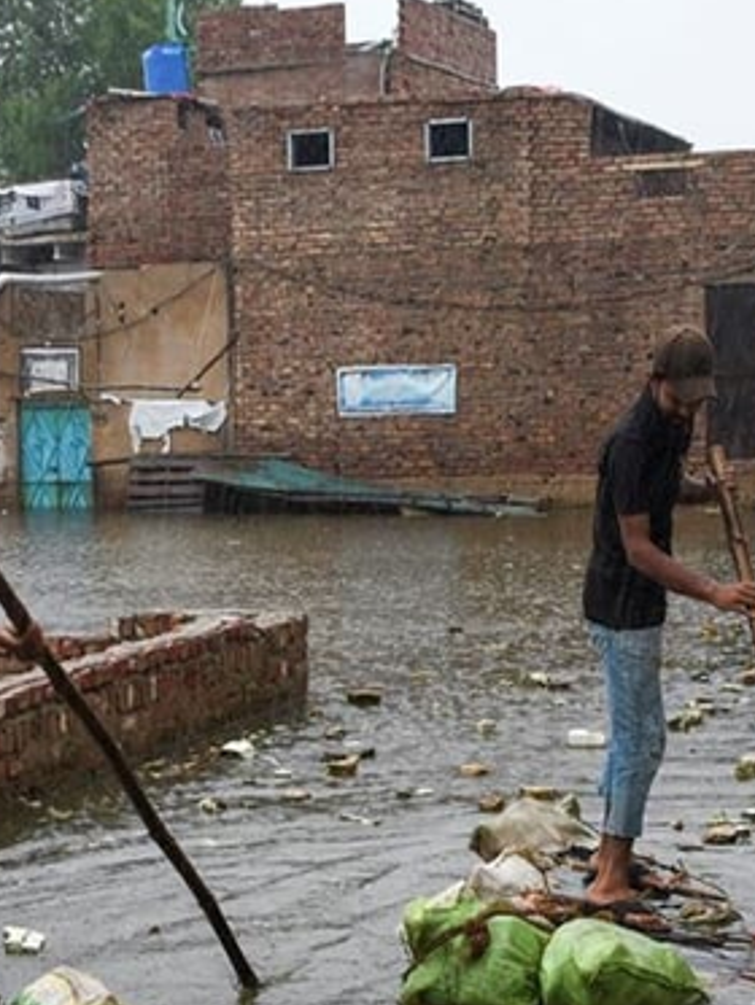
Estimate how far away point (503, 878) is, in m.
6.30
